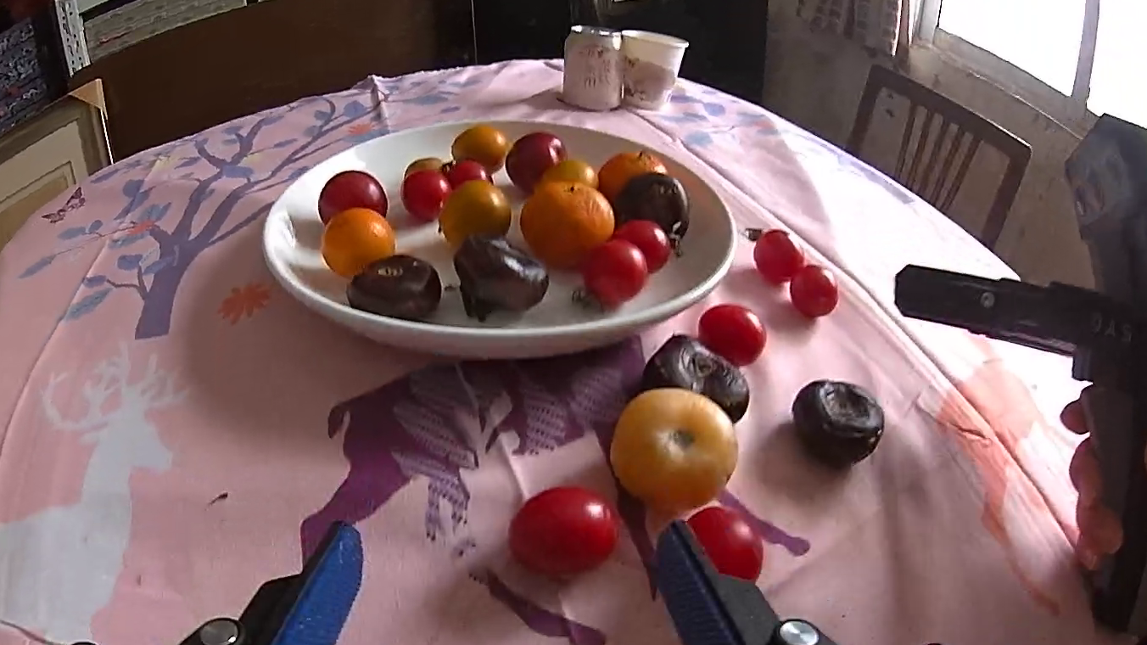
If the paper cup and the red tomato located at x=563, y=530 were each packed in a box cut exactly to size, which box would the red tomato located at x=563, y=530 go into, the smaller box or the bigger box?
the smaller box
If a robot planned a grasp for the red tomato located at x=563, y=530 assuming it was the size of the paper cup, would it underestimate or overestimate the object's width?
overestimate
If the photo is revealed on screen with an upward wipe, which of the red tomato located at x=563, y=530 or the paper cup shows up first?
the red tomato
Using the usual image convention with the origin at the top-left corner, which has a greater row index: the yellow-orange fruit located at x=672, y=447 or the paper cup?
the yellow-orange fruit
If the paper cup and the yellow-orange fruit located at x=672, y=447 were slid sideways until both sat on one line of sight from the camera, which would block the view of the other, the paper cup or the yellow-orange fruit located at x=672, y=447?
the yellow-orange fruit
